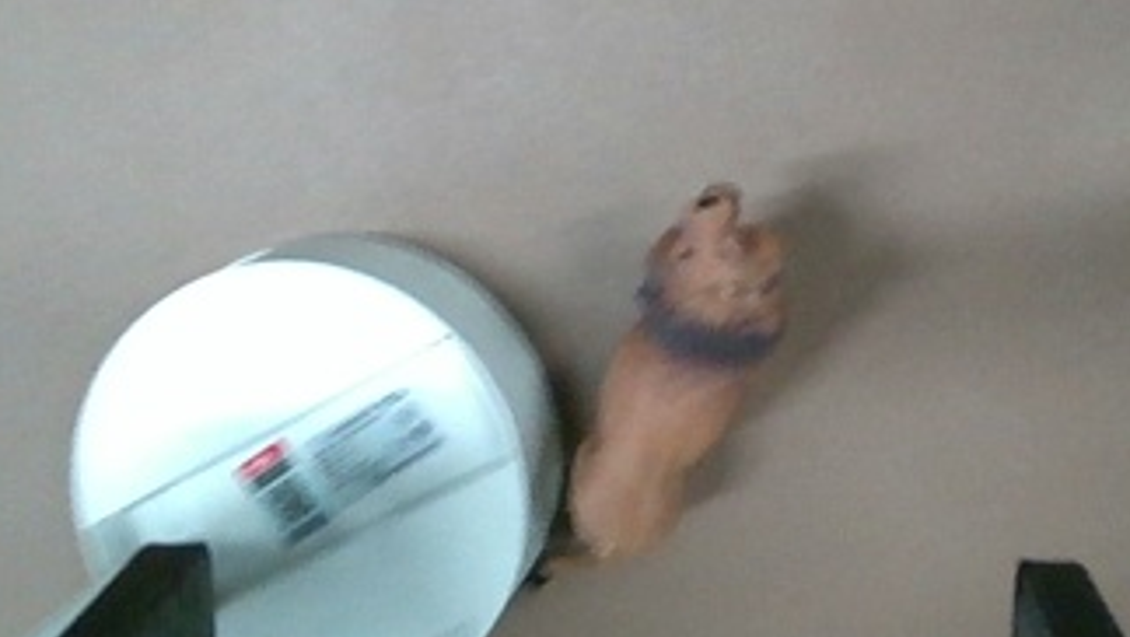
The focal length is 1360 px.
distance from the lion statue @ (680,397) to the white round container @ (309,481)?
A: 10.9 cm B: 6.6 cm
A
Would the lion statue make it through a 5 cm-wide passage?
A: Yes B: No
A
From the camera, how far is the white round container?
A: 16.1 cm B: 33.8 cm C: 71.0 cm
B
